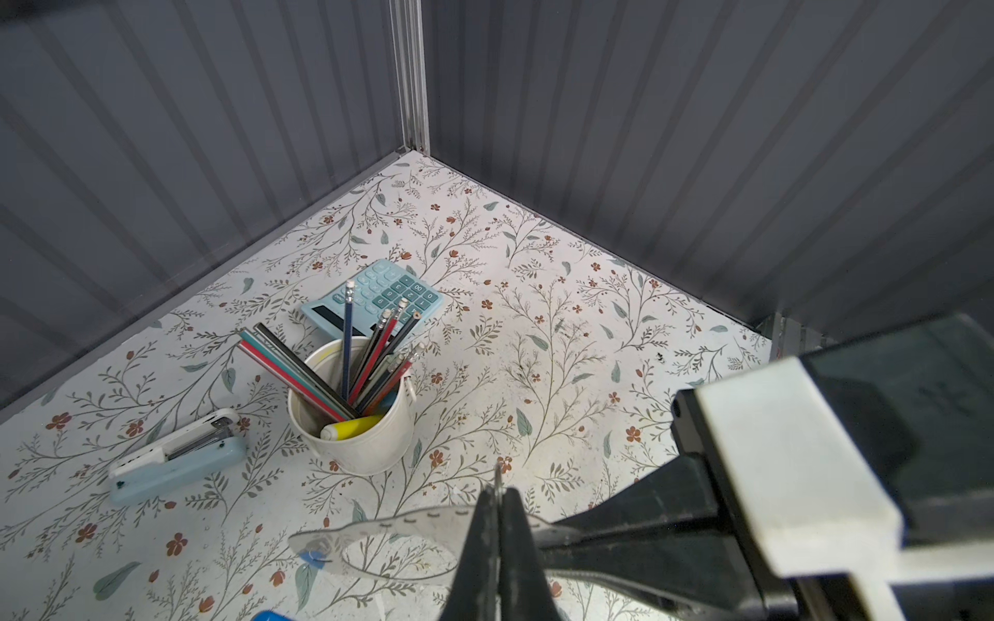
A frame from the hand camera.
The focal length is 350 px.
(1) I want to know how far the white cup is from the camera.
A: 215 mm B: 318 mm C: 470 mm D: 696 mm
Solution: B
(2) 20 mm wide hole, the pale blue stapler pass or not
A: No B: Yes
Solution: A
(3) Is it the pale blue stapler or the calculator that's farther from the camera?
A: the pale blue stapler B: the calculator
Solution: B
